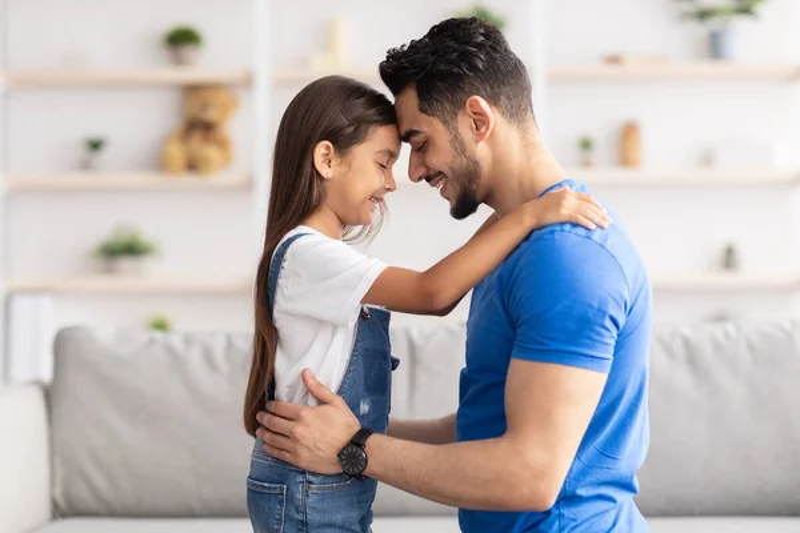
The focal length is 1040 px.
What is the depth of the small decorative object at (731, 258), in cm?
532.0
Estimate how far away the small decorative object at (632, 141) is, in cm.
534.0
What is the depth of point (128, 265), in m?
5.27
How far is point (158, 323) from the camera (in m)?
5.27
